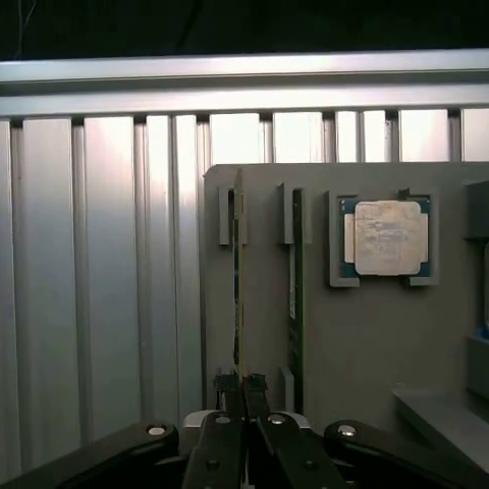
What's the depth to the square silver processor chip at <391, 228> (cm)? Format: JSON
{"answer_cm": 23.1}
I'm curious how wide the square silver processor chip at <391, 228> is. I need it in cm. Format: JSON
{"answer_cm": 4.8}
